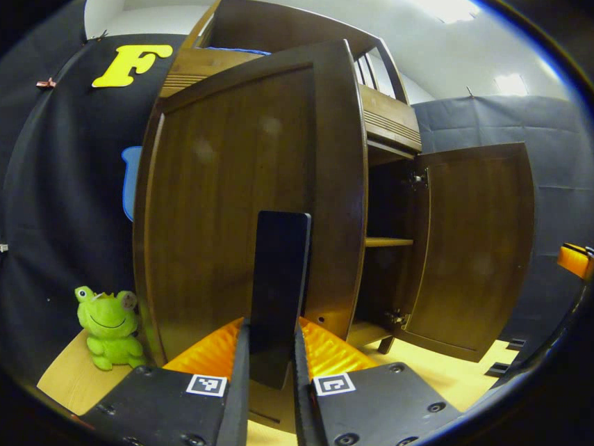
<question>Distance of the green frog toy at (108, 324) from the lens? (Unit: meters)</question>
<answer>I'd say 0.263 meters.</answer>
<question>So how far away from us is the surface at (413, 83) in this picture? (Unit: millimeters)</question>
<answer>I'd estimate 1844 millimeters.</answer>
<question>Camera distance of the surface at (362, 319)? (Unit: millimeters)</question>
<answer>Around 589 millimeters.</answer>
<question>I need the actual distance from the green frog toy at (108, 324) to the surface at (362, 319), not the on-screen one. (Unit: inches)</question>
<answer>About 25.4 inches apart.</answer>
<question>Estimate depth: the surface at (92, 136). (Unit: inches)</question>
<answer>Maybe 17.5 inches.</answer>
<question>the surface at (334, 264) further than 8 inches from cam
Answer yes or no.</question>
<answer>no</answer>
